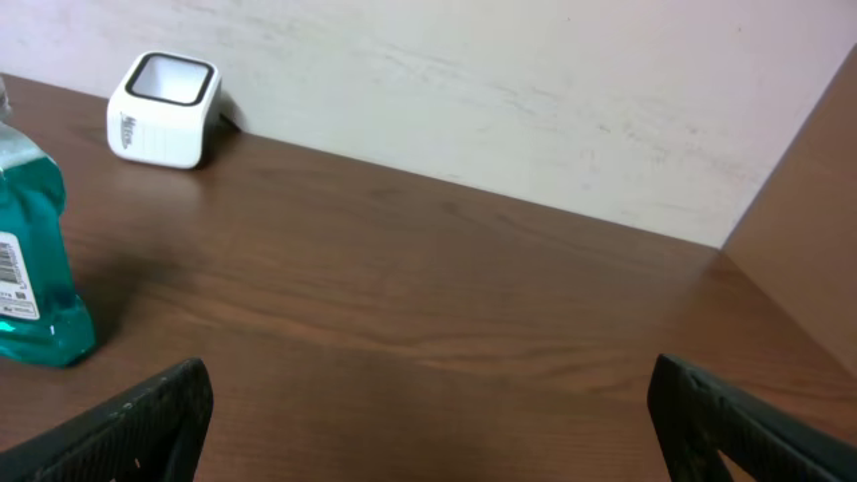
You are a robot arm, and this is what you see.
Relative to where the hand is now, is the bottle at (46, 322) left or right? Left
After going 9.7 in forward, am I still short of the bottle at (46, 322)? No
